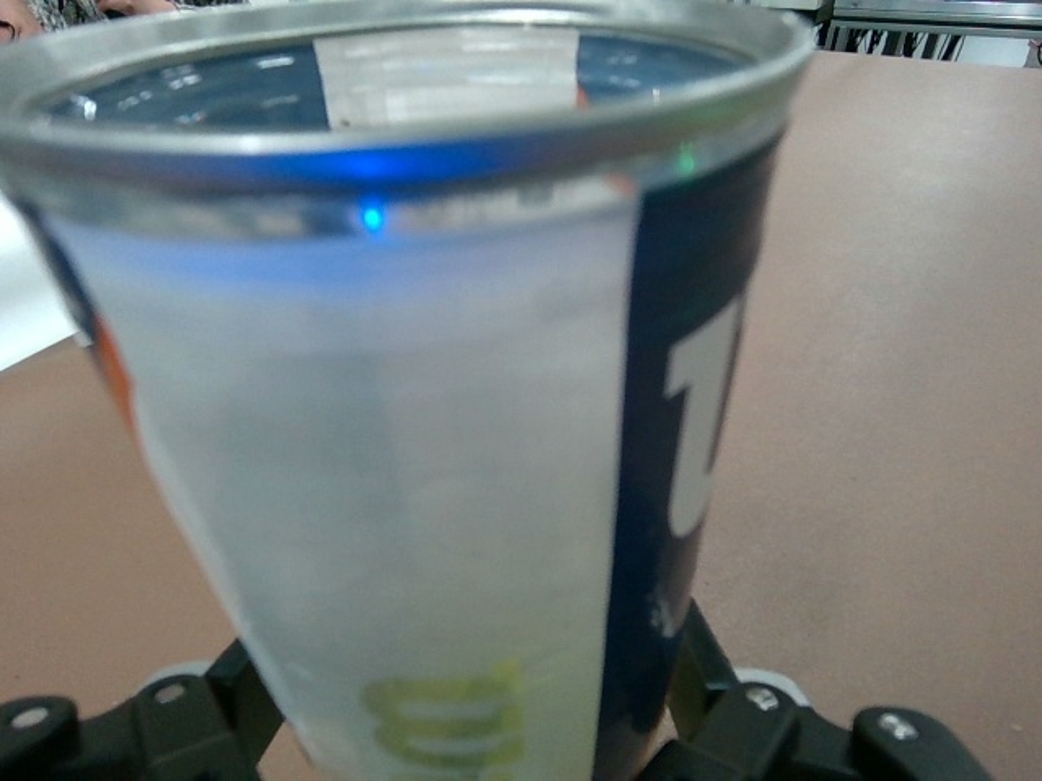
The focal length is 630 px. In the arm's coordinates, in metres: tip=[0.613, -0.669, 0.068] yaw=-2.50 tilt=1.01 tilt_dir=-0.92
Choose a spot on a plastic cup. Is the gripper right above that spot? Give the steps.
Plastic cup: pixel (402, 264)
Going straight down, the gripper lands at: (502, 753)
Offset right in the image ≈ 0.001 m
Offset up in the image ≈ -0.032 m (measured parallel to the ground, though from here the point appears above the landing spot)
Image right, in the arm's axes = (cos(yaw), sin(yaw)) = (cos(-2.50), sin(-2.50)) = (-0.801, -0.598)
Image up, in the arm's axes = (-sin(yaw), cos(yaw)) = (0.598, -0.801)
Move = offset right * image right + offset up * image up = 0.001 * (-0.801, -0.598) + (-0.032) * (0.598, -0.801) = (-0.020, 0.025) m
Goal = tip + move = (0.613, -0.669) + (-0.020, 0.025) = (0.593, -0.644) m
Length of the move = sqrt((-0.020)^2 + 0.025^2) = 0.032 m
Lined up (within 0.02 m)? 0.032 >= 0.02, so no
